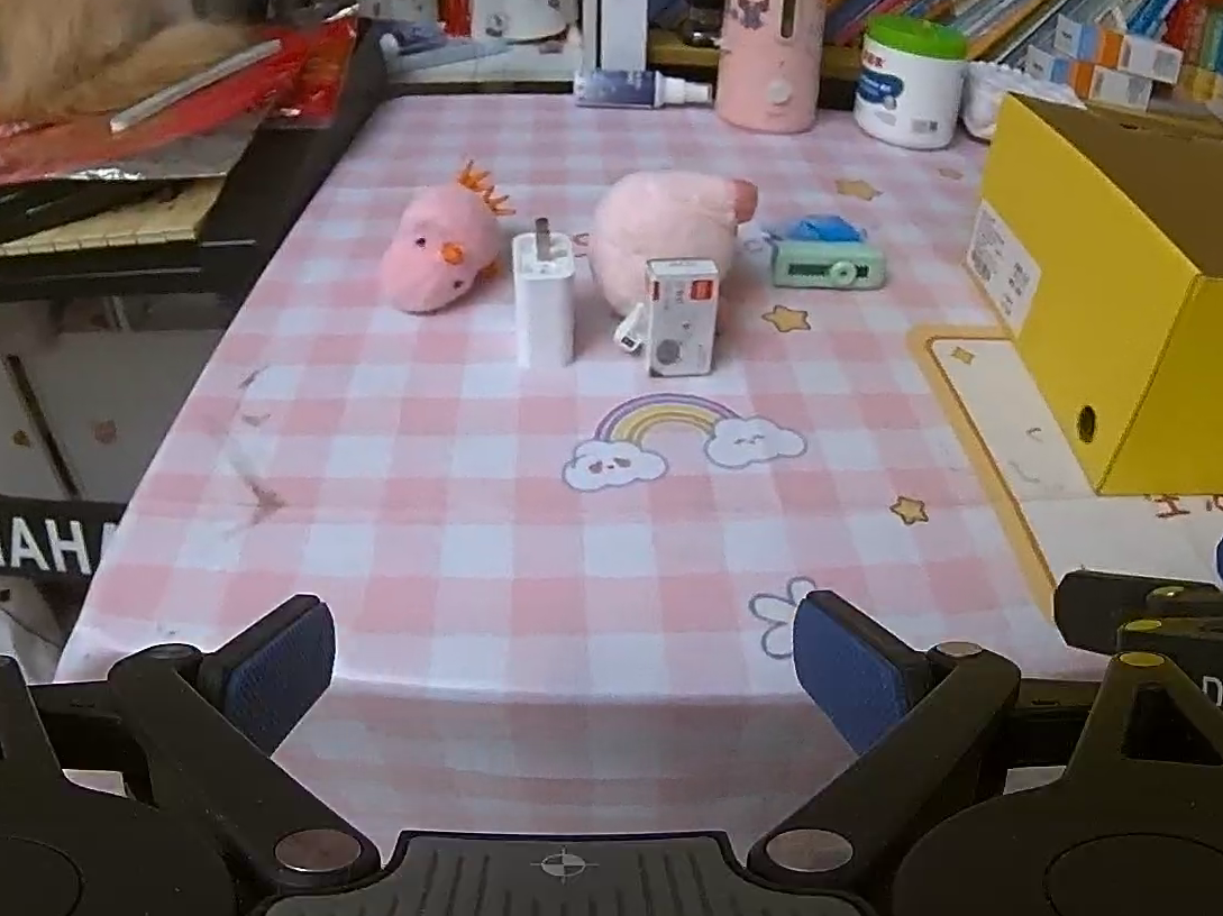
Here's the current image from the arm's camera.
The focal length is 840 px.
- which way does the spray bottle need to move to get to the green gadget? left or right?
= right
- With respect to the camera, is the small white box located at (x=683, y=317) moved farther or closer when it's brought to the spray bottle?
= farther
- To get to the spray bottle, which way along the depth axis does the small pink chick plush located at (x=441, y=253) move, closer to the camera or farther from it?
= farther
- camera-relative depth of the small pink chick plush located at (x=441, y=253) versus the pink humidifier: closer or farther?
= closer
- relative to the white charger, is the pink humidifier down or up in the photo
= up
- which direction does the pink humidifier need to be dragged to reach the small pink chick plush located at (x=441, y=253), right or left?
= left
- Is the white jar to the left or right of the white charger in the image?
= right
